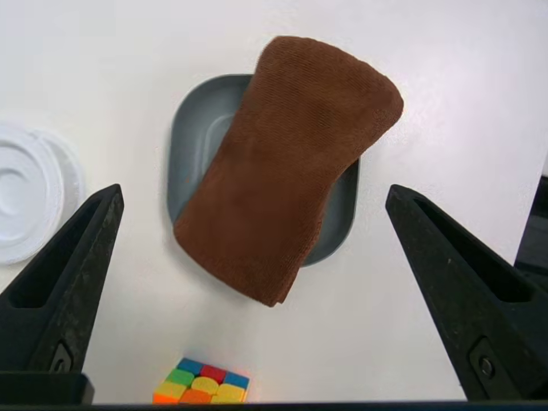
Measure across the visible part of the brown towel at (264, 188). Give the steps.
True span ~ 16.0 cm
Edge pixels: (211, 273), (349, 54)
Span in pixels = sqrt((349 - 211)**2 + (273 - 54)**2) = 259 px
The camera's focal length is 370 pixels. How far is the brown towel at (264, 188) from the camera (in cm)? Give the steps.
Distance from the camera = focal length * true span / span in pixels = 370 * 16.0 / 259 = 22.9 cm
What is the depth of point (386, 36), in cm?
27.1
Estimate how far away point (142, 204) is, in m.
0.296
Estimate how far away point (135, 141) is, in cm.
29.7
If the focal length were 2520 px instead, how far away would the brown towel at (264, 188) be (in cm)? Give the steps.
Distance from the camera = focal length * true span / span in pixels = 2520 * 16.0 / 259 = 155.7 cm
